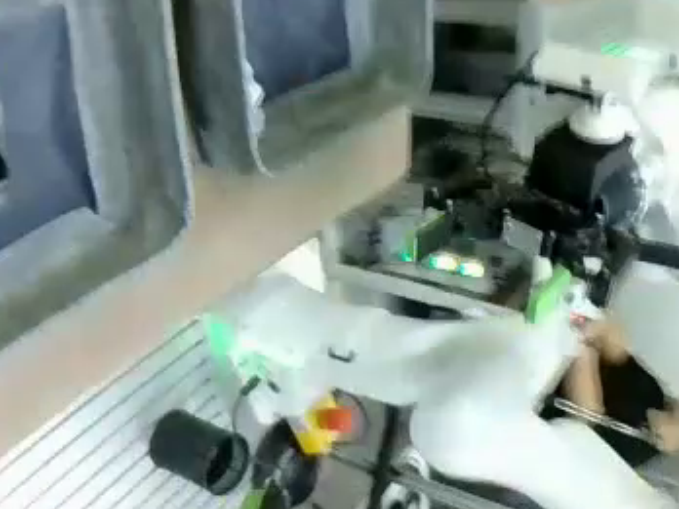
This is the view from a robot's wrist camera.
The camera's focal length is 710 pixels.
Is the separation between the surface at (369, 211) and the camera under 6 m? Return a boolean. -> True
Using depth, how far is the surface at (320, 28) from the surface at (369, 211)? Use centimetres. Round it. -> 184 cm.
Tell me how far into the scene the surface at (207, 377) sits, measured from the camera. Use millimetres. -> 921 mm.
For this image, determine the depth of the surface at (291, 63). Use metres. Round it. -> 0.69 m.
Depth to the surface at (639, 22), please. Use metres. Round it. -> 2.43 m.
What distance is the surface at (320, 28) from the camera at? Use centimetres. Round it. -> 72 cm.
